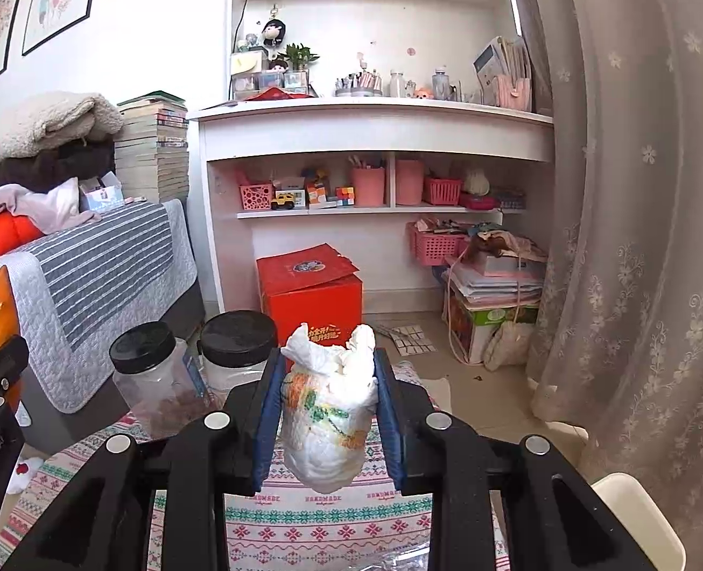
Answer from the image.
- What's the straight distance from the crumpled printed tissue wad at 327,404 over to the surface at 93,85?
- approximately 149.9 cm
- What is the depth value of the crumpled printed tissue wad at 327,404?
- approximately 9.6 cm
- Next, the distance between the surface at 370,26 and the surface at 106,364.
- approximately 131.4 cm
